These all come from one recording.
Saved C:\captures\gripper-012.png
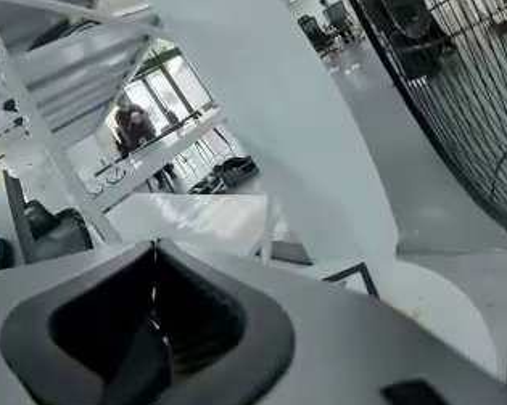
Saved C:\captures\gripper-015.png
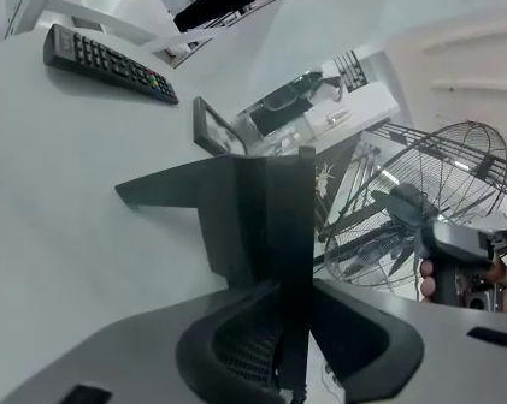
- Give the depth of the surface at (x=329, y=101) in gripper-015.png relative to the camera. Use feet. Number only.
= 7.7
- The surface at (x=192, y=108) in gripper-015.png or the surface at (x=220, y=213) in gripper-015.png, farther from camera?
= surface at (x=192, y=108) in gripper-015.png
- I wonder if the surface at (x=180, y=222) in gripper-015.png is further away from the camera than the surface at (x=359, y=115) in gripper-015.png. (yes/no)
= no
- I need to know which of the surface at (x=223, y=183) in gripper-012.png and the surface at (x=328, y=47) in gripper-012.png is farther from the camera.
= surface at (x=328, y=47) in gripper-012.png
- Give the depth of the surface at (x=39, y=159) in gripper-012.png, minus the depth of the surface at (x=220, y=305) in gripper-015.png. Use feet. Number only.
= 11.0
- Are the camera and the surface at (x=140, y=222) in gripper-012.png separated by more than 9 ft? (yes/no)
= no
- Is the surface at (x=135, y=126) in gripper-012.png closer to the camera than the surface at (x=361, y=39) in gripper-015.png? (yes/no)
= no
